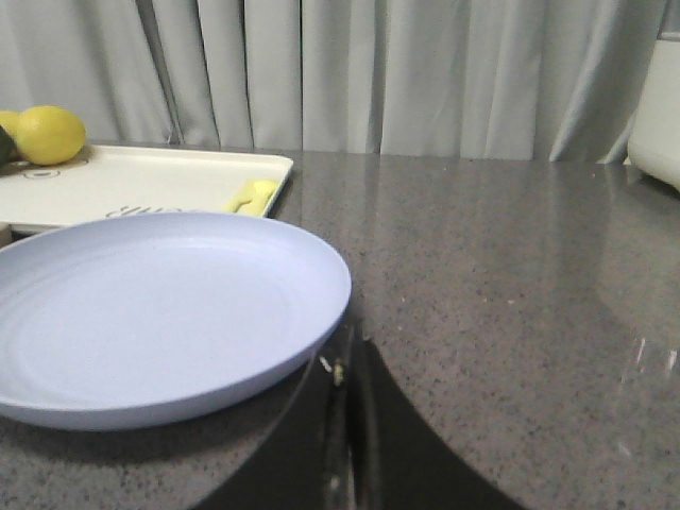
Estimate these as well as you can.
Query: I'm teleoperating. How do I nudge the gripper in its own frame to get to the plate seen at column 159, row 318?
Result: left by 4.4 in, down by 3.3 in, forward by 7.3 in
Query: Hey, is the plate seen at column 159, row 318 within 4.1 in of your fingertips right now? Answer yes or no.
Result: no
